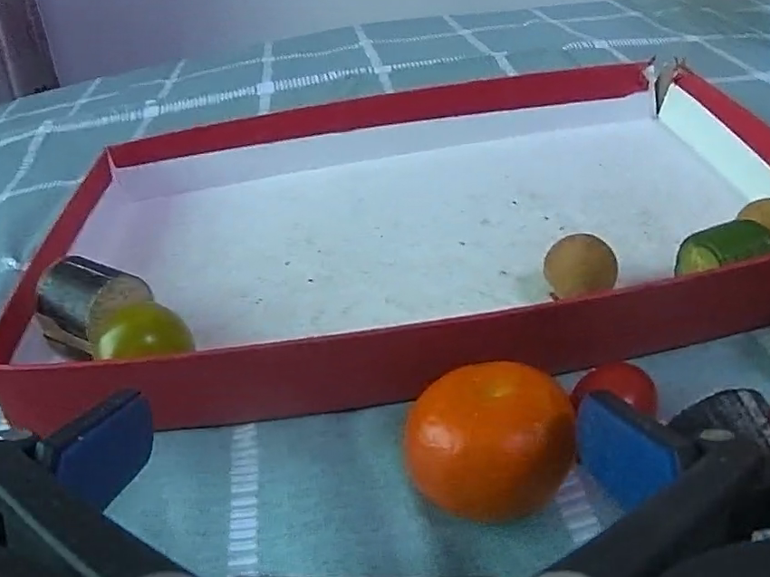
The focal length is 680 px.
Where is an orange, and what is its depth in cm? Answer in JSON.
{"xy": [493, 428], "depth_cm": 15.3}
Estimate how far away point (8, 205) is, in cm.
37.8
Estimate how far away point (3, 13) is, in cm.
112.5
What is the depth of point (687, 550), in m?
0.07
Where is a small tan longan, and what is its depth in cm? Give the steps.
Pixel: (578, 265)
Edge pixels: (544, 271), (615, 256)
Apparent span = sqrt((615 - 544)**2 + (271 - 256)**2) = 73 px
True span ~ 2.5 cm
Depth = focal length * true span / apparent span = 680 * 2.5 / 73 = 23.3 cm
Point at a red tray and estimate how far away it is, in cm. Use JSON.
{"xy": [408, 167], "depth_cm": 33.8}
